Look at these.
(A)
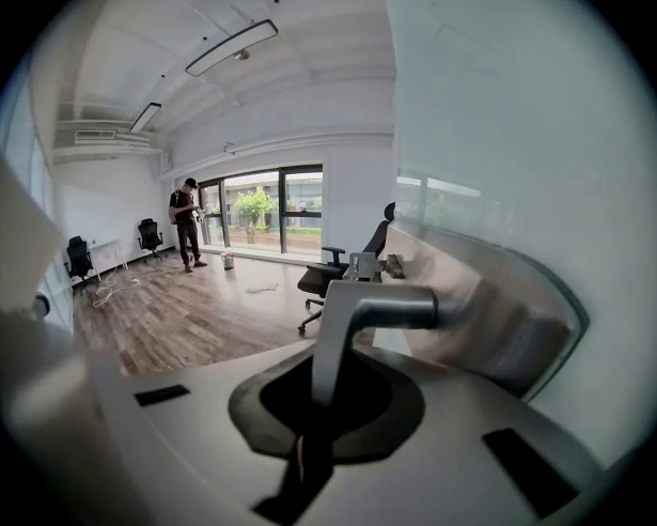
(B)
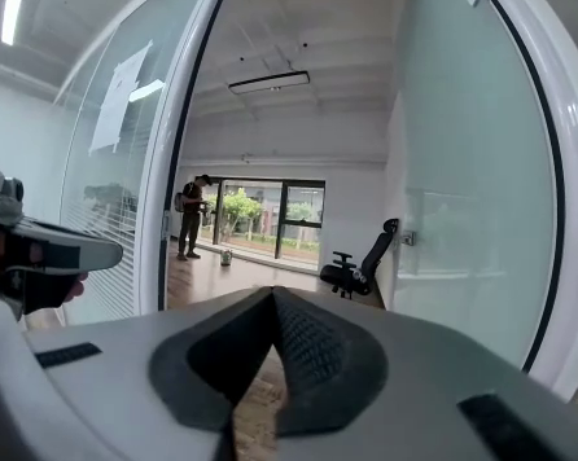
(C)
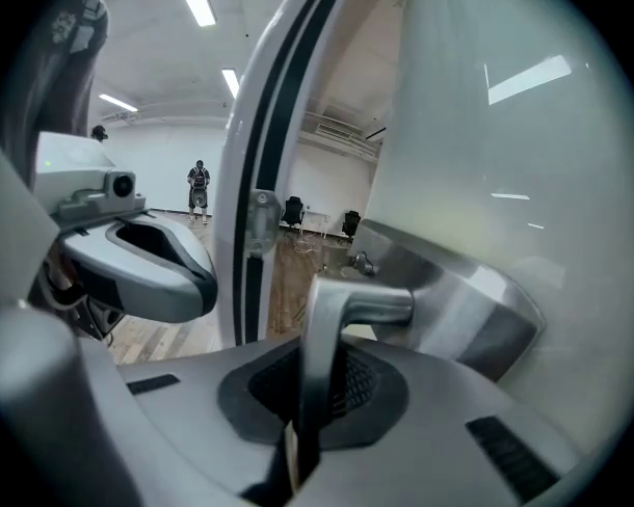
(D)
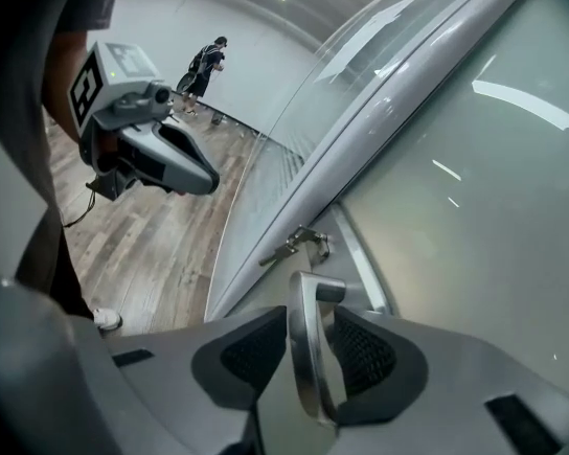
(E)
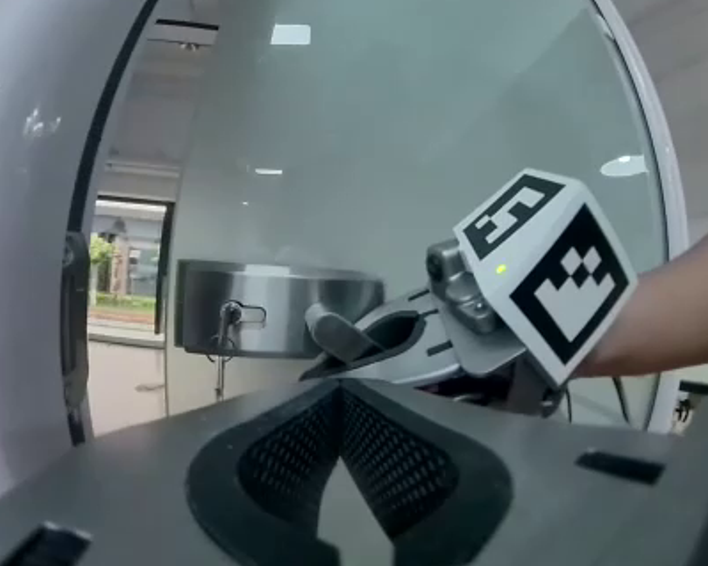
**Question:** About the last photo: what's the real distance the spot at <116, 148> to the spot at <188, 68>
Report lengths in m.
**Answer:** 1.31

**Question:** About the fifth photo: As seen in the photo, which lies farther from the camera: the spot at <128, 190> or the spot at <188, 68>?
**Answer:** spot at <128, 190>

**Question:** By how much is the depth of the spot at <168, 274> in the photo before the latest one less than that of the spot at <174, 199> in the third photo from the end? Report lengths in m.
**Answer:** 2.82

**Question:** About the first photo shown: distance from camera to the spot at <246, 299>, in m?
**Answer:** 1.81

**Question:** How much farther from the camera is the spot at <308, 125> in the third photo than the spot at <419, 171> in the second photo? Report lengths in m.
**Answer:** 2.77

